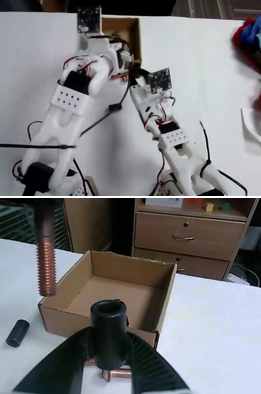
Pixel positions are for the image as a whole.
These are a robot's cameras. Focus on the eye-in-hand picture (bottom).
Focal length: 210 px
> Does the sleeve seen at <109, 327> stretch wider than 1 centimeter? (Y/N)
Y.
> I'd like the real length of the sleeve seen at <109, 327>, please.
Roughly 0.044 meters.
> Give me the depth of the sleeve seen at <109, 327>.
Roughly 0.118 meters.
